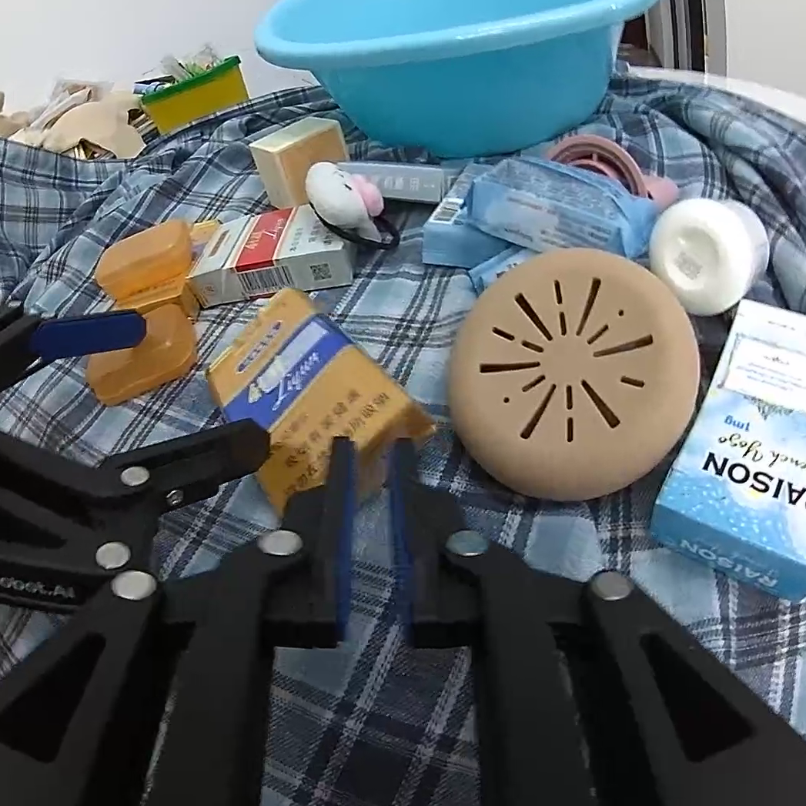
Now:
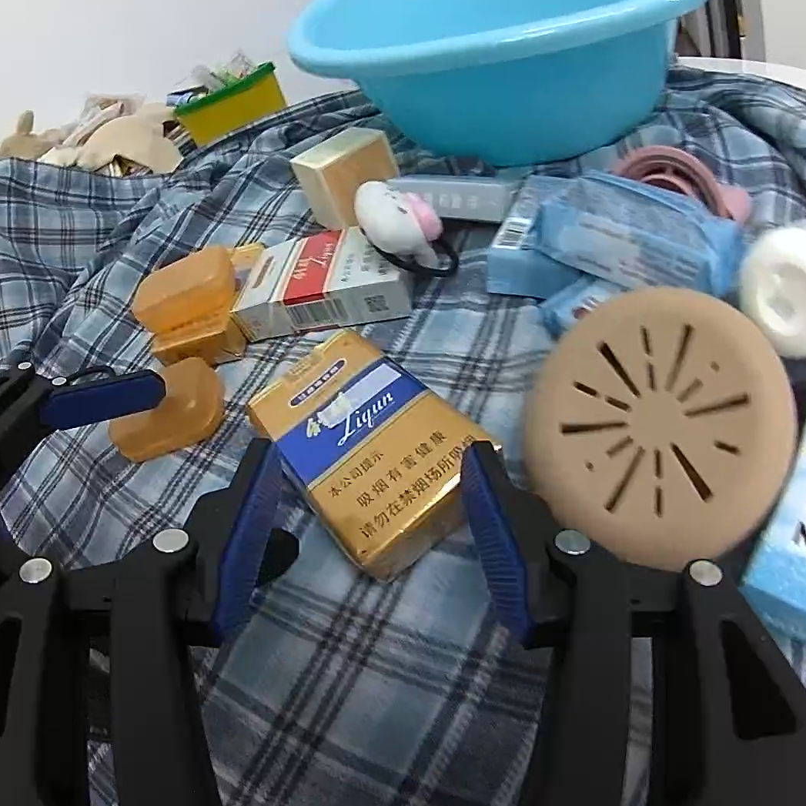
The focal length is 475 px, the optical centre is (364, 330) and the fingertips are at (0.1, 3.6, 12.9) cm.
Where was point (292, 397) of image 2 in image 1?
[239, 363]
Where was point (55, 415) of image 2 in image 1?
[43, 342]
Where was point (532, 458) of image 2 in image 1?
[454, 400]
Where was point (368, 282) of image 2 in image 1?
[314, 250]
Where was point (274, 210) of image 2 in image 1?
[231, 193]
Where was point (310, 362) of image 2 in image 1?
[254, 325]
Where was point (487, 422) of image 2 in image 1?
[417, 373]
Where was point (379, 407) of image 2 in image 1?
[306, 368]
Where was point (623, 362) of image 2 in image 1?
[537, 310]
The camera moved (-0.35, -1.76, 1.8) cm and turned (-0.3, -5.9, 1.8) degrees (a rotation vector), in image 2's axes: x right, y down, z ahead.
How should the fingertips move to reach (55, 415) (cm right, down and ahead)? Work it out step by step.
Same point in image 1: (43, 342)
Lens distortion: too large to triangulate
Estimated depth ≈ 16.5 cm
Right of the camera ≈ -12.9 cm
Down from the camera ≈ 3.5 cm
From the fingertips = (right, down, depth) − fingertips = (-12.9, 3.5, 16.5) − (0.1, 3.6, 12.9) = (-13.0, -0.1, 3.6) cm
Would closing now pinch that exact spot? no
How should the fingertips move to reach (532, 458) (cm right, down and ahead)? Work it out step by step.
Same point in image 1: (454, 400)
Lens distortion: too large to triangulate
Estimated depth ≈ 12.5 cm
Right of the camera ≈ 4.7 cm
Down from the camera ≈ 3.6 cm
From the fingertips = (right, down, depth) − fingertips = (4.7, 3.6, 12.5) − (0.1, 3.6, 12.9) = (4.6, 0.0, -0.4) cm
Would closing now pinch that exact spot? maybe
